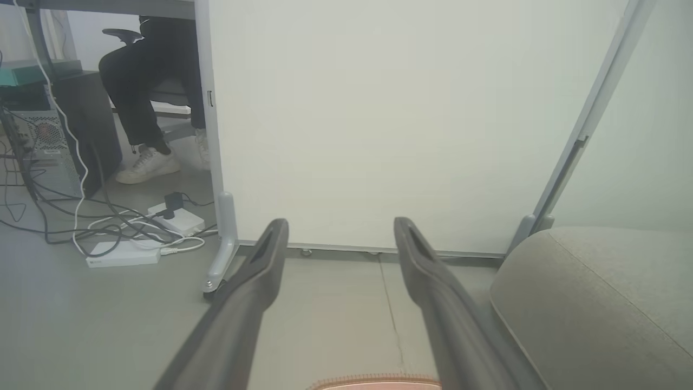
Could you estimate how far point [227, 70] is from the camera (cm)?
56.4
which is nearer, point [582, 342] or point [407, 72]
point [582, 342]
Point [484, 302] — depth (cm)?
75.3
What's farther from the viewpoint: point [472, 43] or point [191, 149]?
point [191, 149]
